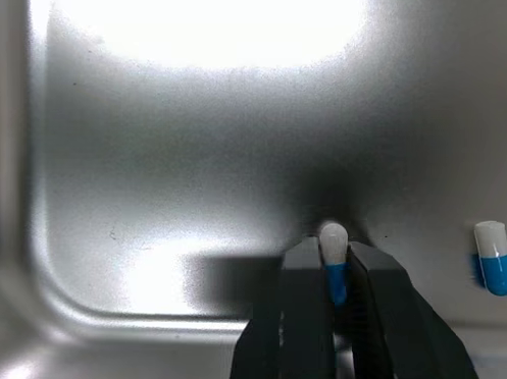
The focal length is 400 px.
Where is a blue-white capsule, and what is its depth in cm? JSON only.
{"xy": [496, 259], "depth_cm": 10.2}
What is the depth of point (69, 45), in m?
0.097
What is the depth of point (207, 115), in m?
0.100
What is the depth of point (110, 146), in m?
0.100
